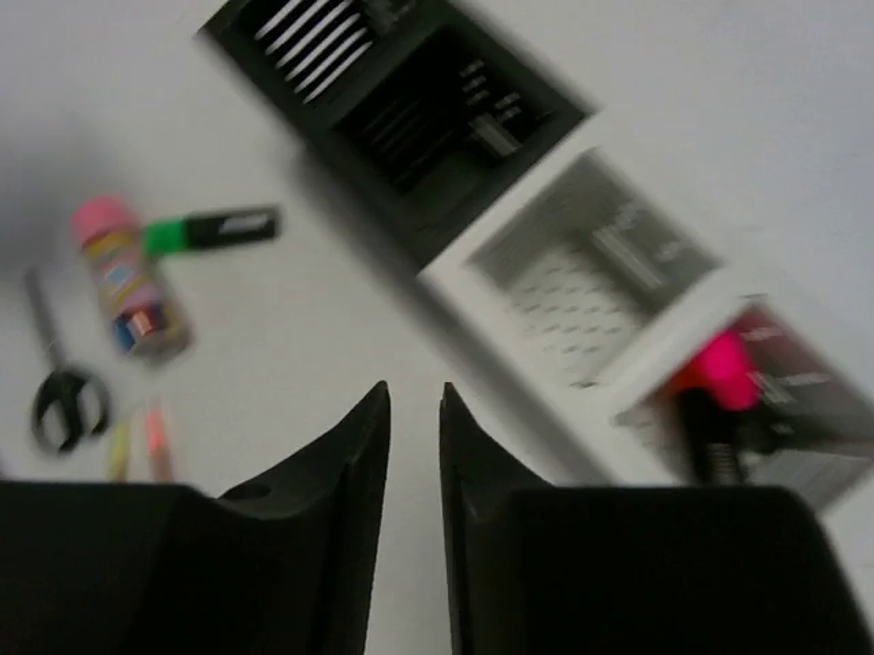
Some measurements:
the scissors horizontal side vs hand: Left.
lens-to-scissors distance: 0.41 m.
